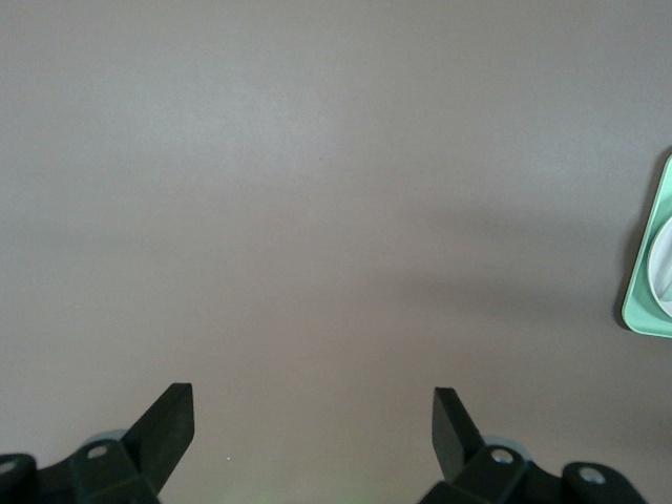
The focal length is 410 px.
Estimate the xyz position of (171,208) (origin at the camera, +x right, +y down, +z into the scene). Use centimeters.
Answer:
(-24.5, -7.0, 59.2)

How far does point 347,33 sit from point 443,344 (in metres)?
0.456

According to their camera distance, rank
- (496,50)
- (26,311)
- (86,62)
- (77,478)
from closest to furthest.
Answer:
(77,478) < (496,50) < (86,62) < (26,311)

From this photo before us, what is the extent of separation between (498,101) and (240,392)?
1.870 ft

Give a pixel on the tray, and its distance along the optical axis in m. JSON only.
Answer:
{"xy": [642, 303], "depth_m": 0.569}

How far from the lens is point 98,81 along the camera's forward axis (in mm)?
561

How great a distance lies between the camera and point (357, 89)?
542 millimetres

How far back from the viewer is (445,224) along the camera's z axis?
572mm

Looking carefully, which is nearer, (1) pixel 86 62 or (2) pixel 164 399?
(2) pixel 164 399

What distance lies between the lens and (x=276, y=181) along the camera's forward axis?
1.885 ft

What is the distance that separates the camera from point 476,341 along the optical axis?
1.984 feet

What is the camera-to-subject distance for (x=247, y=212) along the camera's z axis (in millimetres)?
587

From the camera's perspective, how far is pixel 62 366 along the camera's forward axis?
25.95 inches

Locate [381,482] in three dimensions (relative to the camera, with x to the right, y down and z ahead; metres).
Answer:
(0.070, 0.372, 0.665)

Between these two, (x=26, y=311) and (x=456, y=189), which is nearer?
(x=456, y=189)

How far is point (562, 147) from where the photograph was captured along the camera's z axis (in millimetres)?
541

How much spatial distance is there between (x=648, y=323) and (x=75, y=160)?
0.856m

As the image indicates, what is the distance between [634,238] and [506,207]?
18.3 centimetres
